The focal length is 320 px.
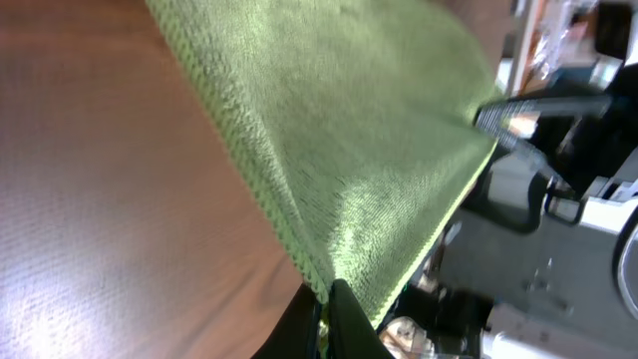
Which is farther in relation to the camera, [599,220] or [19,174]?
[599,220]

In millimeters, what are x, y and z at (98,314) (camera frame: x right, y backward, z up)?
(-132, -189, -80)

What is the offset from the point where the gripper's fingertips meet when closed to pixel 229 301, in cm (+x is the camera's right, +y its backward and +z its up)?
(-7.7, -17.9, -7.0)

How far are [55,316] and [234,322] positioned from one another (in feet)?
0.466

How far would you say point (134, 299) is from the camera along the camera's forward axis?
20.5cm

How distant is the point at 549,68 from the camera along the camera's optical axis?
1.116 metres

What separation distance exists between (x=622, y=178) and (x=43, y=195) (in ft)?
1.112

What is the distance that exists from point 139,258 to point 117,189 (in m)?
0.048

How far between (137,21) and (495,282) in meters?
3.398

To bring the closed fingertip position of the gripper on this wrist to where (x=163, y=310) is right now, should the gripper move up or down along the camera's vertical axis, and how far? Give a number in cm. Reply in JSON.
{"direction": "down", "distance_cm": 5.8}

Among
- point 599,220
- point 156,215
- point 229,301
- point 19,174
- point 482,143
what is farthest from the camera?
point 599,220

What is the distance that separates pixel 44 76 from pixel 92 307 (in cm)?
12.8

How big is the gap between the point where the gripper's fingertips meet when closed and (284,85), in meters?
0.132

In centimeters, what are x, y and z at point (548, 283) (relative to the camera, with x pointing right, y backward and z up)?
(193.6, -272.6, -88.4)

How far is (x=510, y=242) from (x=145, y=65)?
11.015ft

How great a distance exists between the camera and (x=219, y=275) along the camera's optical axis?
25.8 cm

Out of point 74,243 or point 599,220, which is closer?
point 74,243

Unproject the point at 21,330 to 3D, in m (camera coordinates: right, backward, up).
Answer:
(-0.151, -0.162, -0.076)

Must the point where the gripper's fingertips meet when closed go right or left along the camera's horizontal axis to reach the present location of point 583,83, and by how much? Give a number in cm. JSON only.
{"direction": "right", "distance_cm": 19.4}

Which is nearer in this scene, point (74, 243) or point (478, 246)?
point (74, 243)

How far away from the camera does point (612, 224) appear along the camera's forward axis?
251.8 cm

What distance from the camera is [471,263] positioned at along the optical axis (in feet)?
10.056

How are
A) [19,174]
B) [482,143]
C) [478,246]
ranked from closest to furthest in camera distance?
[19,174], [482,143], [478,246]

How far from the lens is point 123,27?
0.532 ft

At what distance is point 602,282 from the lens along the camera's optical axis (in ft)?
8.343

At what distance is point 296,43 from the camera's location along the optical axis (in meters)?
0.210

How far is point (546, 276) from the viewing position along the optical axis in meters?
2.742
